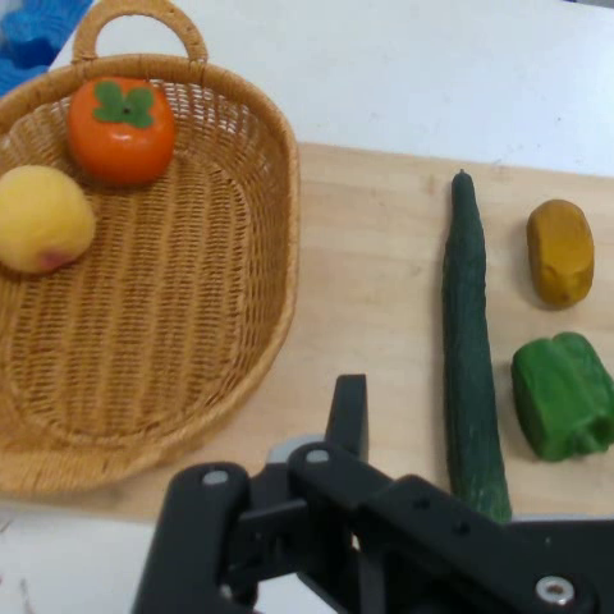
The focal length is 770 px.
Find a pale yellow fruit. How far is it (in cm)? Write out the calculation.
Location: (46, 216)
Endpoints: (47, 168), (47, 271)
Apparent span = 271 − 168 = 103 px
Physical span ≈ 7.8 cm
Distance from the camera = focal length × physical span ÷ apparent span = 770 × 7.8 ÷ 103 = 58.3 cm
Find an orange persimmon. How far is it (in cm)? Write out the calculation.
Location: (120, 118)
Endpoints: (121, 78), (121, 184)
Apparent span = 184 − 78 = 106 px
Physical span ≈ 8.7 cm
Distance from the camera = focal length × physical span ÷ apparent span = 770 × 8.7 ÷ 106 = 63.2 cm
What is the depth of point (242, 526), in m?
0.124
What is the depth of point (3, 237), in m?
0.563
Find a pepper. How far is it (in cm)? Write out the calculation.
Location: (572, 412)
Endpoints: (552, 339), (583, 453)
Apparent span = √((583 − 552)² + (453 − 339)²) = 118 px
Physical span ≈ 8.2 cm
Distance from the camera = focal length × physical span ÷ apparent span = 770 × 8.2 ÷ 118 = 53.5 cm
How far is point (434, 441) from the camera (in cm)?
56.8
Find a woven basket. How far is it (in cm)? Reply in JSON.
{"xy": [134, 348], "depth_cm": 58.6}
